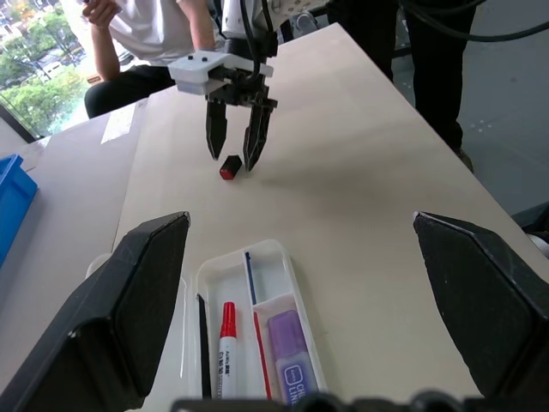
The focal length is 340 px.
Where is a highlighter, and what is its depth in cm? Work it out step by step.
Pixel: (290, 354)
Opposite edges: (274, 362), (308, 353)
Span in the image = √((308 - 274)² + (362 - 353)²) = 35 px
True span ≈ 2.5 cm
Distance = focal length · true span / span in the image = 340 · 2.5 / 35 = 24.3 cm
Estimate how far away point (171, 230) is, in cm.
8.8
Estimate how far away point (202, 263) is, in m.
0.339
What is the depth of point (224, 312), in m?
0.282
